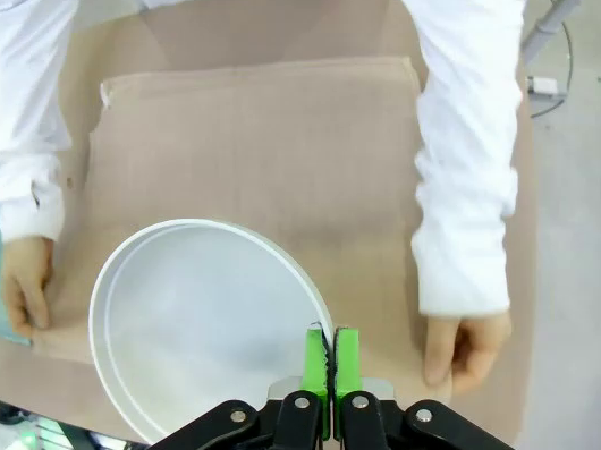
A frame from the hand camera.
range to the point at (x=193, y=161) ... 50.1cm
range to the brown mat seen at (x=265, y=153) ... 47.4cm
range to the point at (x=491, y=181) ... 33.0cm
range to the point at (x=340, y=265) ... 44.7cm
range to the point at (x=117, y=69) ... 54.2cm
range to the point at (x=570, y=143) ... 106.4cm
